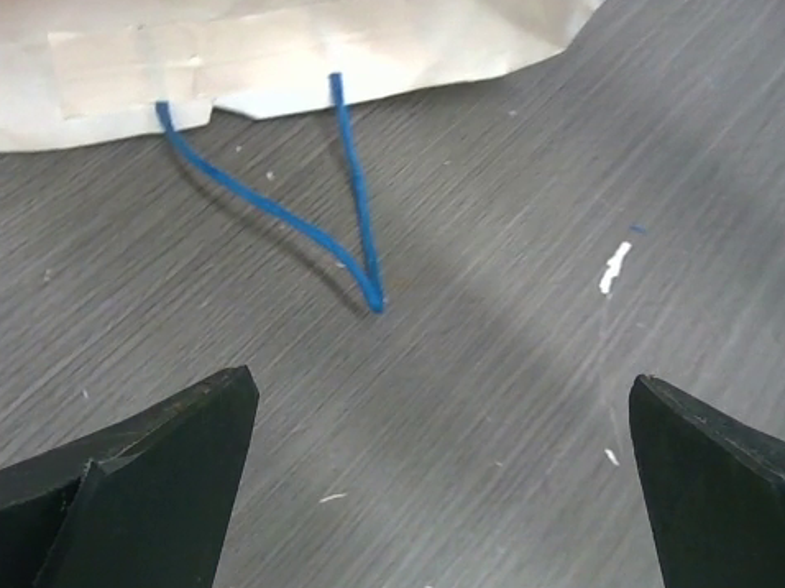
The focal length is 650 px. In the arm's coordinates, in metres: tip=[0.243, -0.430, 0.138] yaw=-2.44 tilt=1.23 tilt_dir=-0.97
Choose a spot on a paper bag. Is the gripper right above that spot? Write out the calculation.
Paper bag: at (56, 40)
Where the gripper would land: (356, 449)
Gap right in the image ≈ -0.138 m
Gap up in the image ≈ 0.159 m
Image right, in the arm's axes = (cos(yaw), sin(yaw)) = (cos(-2.44), sin(-2.44)) = (-0.764, -0.645)
Image up, in the arm's axes = (-sin(yaw), cos(yaw)) = (0.645, -0.764)
Move = gap right × image right + gap up × image up = -0.138 × (-0.764, -0.645) + 0.159 × (0.645, -0.764) = (0.208, -0.032) m
Target = tip + move = (0.243, -0.430) + (0.208, -0.032) = (0.451, -0.462) m
Distance to move = √(0.208² + (-0.032)²) = 0.210 m
Lined up (within 0.02 m)? 0.210 ≥ 0.02, so no
